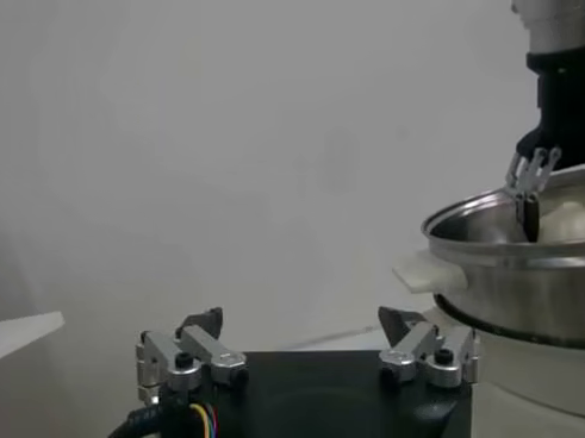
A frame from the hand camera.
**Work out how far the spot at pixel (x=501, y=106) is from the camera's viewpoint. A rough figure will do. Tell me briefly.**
The camera is separated from the spot at pixel (x=501, y=106) by 656 mm.

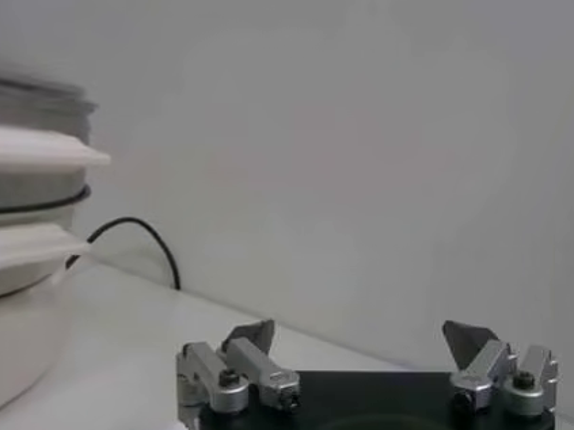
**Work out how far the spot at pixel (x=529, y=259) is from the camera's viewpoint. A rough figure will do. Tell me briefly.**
The camera is separated from the spot at pixel (x=529, y=259) by 445 mm.

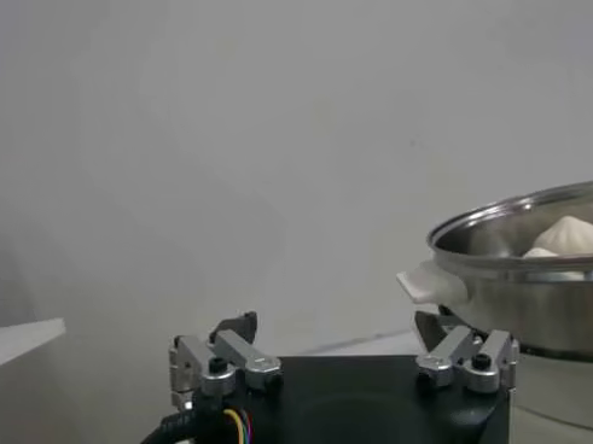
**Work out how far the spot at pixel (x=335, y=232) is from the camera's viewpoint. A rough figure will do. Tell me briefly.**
The camera is separated from the spot at pixel (x=335, y=232) by 696 mm.

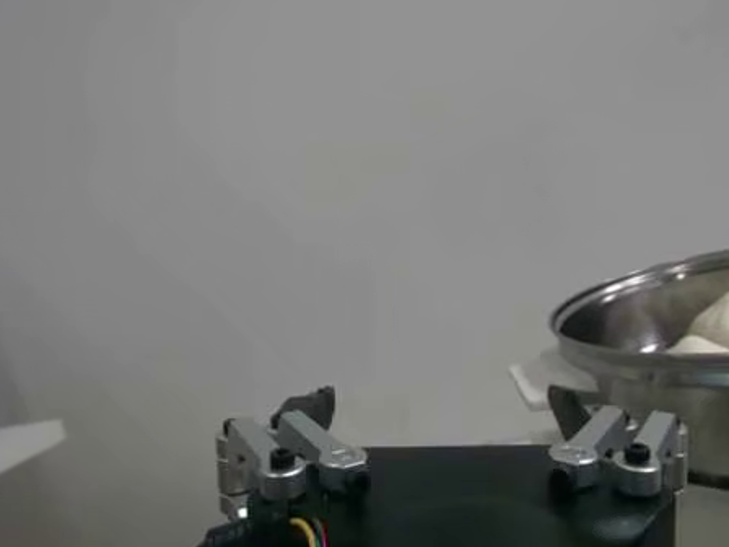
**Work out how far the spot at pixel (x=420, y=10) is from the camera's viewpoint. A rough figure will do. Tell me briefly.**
The camera is separated from the spot at pixel (x=420, y=10) by 654 mm.

